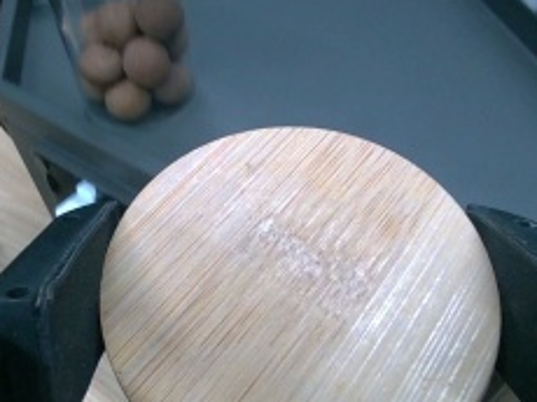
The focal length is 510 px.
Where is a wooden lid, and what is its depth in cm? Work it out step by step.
Location: (302, 314)
Edge pixels: (101, 302), (496, 302)
Span in the image = 496 - 101 = 395 px
Real span ≈ 6.7 cm
Distance from the camera = focal length · real span / span in the image = 510 · 6.7 / 395 = 8.7 cm
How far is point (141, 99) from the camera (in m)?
0.251
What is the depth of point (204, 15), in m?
0.328
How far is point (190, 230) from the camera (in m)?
0.092
